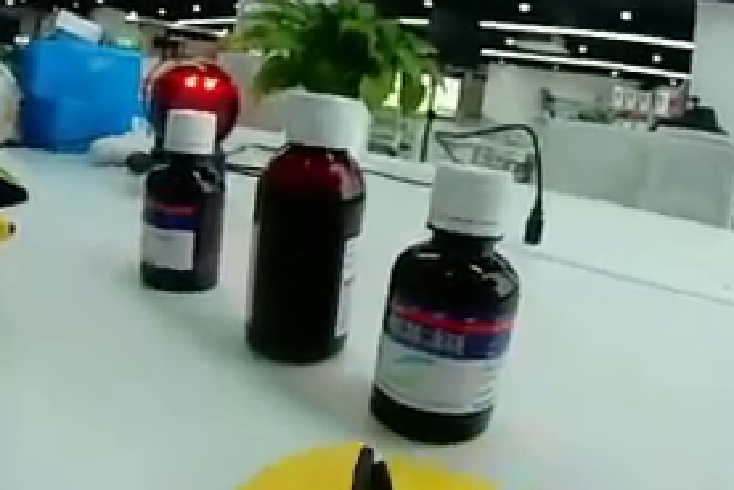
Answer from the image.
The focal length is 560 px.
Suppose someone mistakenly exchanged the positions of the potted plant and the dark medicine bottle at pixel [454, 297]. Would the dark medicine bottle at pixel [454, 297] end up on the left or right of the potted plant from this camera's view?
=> left
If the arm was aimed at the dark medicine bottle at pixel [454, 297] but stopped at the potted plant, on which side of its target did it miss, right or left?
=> left
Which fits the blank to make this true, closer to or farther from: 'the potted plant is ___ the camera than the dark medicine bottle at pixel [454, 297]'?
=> farther from
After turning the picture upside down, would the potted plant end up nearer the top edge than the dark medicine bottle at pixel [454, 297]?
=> no
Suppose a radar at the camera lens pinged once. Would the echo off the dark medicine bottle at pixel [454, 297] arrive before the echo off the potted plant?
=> yes
